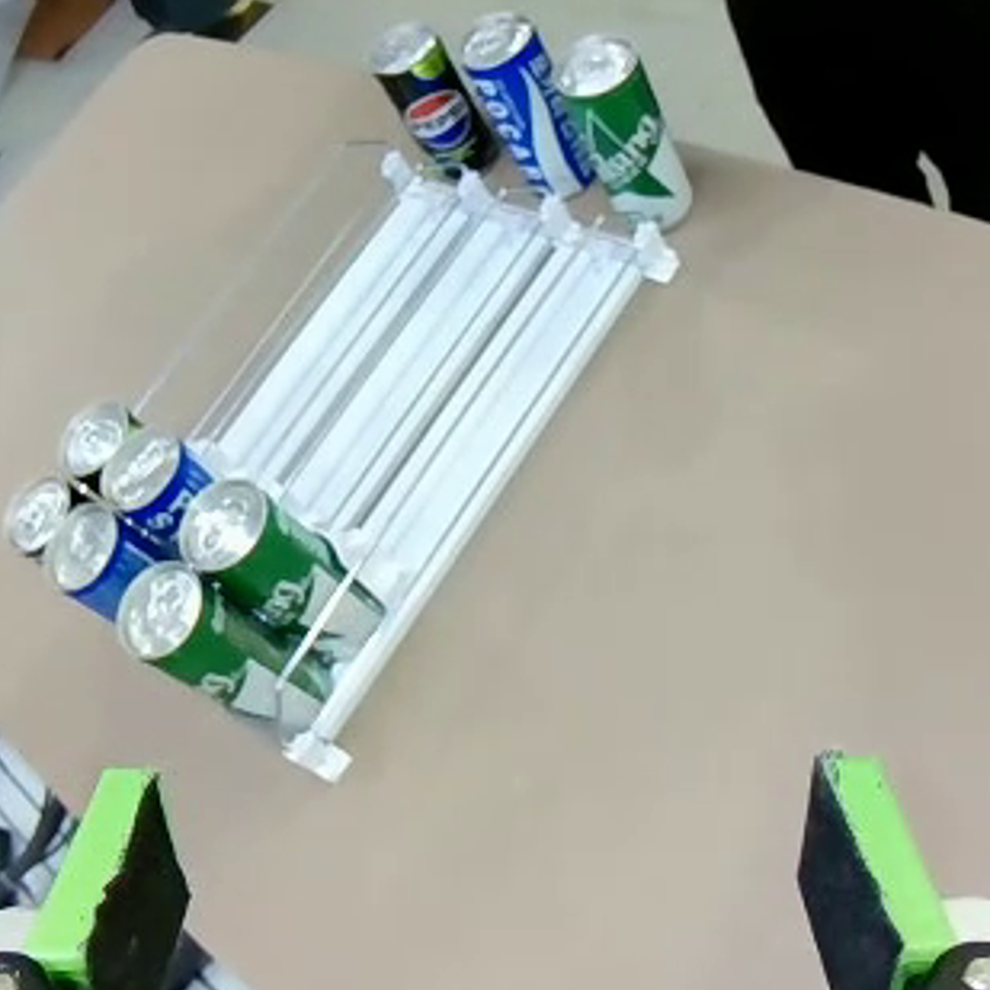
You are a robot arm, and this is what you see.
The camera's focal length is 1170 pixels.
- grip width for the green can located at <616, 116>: 4.9 centimetres
